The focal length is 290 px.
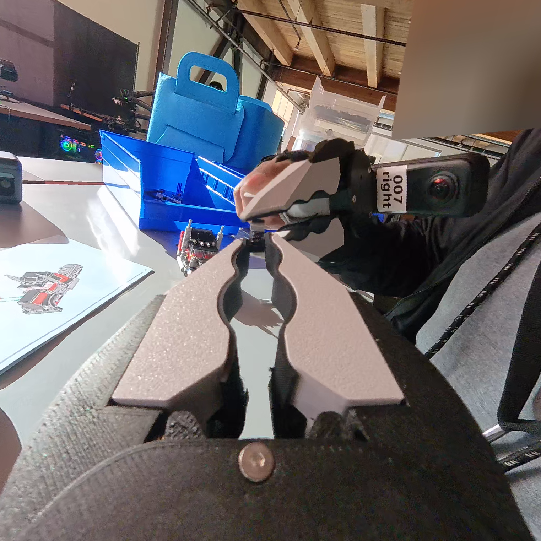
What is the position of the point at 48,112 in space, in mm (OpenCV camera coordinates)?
(-1601, -1136, 1965)

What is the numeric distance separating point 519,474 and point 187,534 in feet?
0.656

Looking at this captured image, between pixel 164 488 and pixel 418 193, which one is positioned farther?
pixel 418 193

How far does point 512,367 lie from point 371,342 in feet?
0.542

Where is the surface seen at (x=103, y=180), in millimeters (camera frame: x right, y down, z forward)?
(-357, -192, 591)

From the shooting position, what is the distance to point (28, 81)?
306.6 centimetres

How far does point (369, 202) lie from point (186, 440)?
0.811 ft

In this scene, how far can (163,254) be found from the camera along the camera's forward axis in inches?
15.22

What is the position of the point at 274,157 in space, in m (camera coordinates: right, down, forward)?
(0.002, -0.081, 0.205)

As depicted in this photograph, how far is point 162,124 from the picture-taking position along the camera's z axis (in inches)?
30.66

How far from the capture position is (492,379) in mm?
200

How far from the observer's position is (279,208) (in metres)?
0.166

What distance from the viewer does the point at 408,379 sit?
0.070 meters

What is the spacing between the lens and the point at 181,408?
0.207ft

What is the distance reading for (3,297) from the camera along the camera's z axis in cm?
22.0

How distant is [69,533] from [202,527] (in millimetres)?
20

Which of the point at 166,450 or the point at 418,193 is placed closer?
the point at 166,450

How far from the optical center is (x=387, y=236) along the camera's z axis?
1.155ft

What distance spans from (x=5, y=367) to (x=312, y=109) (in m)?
1.999

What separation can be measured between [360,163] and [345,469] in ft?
0.763
